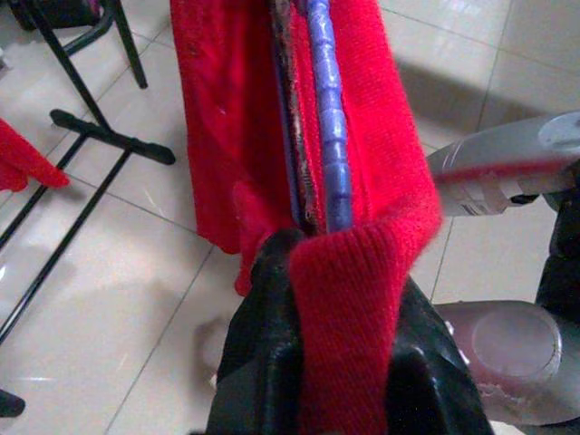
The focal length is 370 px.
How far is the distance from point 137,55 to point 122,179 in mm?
359

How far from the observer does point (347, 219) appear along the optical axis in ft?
0.227

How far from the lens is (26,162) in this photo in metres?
0.680

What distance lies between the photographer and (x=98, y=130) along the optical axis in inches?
40.87

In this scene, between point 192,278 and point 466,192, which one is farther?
point 192,278

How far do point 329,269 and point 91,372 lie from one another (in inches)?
36.02

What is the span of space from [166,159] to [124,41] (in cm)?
32.1

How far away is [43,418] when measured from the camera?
759mm

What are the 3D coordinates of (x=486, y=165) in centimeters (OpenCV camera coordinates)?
(21.5, -6.1, 40.7)

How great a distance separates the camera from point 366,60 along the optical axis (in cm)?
8.6

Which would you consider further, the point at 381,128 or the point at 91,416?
the point at 91,416

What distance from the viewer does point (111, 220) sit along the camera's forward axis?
3.053 ft

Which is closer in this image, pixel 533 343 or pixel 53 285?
pixel 533 343

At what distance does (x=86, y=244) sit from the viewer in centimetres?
90.2

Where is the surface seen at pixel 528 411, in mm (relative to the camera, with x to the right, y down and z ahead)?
(186, 151, 289)

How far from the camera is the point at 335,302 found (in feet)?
0.180

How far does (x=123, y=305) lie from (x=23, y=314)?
227 millimetres
